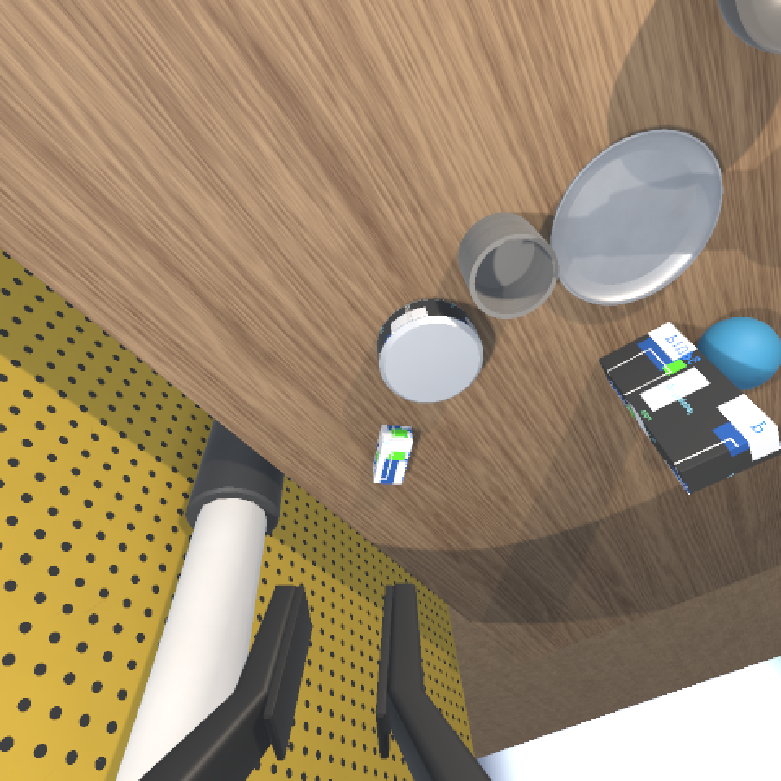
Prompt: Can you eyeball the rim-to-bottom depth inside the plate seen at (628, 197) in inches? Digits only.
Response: 0.4

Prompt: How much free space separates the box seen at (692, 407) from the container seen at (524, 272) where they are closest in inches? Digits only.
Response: 4.7

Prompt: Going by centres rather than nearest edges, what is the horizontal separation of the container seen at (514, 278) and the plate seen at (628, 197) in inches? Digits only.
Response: 4.0

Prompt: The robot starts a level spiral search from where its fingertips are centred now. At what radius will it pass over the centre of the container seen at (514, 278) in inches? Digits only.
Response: 4.7

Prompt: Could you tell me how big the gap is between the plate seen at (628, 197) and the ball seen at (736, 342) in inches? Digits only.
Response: 2.6

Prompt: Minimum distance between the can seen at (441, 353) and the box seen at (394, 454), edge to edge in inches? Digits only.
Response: 2.2

